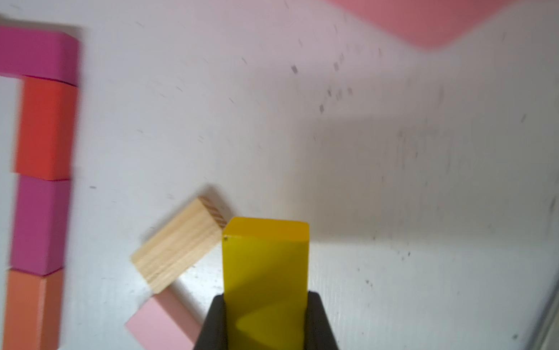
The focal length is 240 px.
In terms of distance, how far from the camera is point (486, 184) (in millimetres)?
162

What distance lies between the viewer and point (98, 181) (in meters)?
0.16

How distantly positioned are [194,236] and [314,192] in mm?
82

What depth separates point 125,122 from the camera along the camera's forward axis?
0.514 feet

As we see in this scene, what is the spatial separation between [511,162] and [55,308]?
0.32 metres

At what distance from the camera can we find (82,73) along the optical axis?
156mm

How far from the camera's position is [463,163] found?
16.2 centimetres

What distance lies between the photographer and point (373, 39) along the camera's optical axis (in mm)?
158

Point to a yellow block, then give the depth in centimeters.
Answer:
(264, 291), 8.3 centimeters

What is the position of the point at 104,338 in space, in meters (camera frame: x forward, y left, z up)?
(0.161, 0.126, -0.109)

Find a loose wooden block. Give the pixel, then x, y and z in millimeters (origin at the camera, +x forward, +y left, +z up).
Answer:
(178, 248), at (148, 65, -43)

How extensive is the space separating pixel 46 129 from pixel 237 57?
0.13 metres

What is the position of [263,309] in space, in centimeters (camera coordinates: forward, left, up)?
(8.4, 0.6, -4.4)

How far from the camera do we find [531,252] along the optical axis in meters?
0.16

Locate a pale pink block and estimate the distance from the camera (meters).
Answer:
(160, 328), 0.152 meters

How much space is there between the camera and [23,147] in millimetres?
146

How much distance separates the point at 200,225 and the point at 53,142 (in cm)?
11.1
